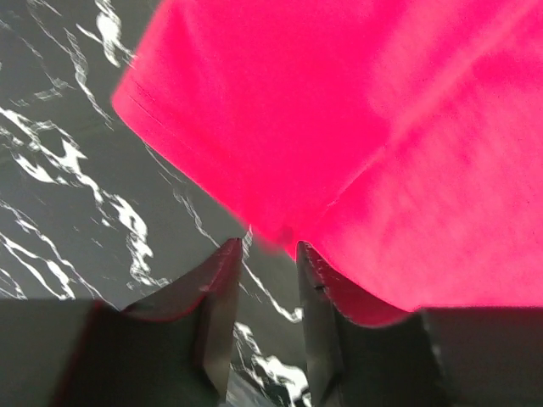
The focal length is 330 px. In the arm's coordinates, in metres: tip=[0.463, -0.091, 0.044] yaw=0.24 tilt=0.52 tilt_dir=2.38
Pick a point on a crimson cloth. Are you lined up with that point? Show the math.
Crimson cloth: pixel (368, 131)
Spot straight below the gripper: (282, 226)
Gap right in the picture ~ 0.036 m
Gap up in the picture ~ 0.051 m
Picture right, in the arm's axes = (cos(yaw), sin(yaw)) = (cos(0.24), sin(0.24)) = (0.971, 0.238)
Picture up, in the arm's axes = (-sin(yaw), cos(yaw)) = (-0.238, 0.971)
Move = gap right * picture right + gap up * picture up = 0.036 * (0.971, 0.238) + 0.051 * (-0.238, 0.971) = (0.023, 0.058) m
New position = tip + move = (0.463, -0.091) + (0.023, 0.058) = (0.486, -0.033) m
Length of the move = sqrt(0.023**2 + 0.058**2) = 0.062 m
Lined up (within 0.02 m)? 0.062 >= 0.02, so no
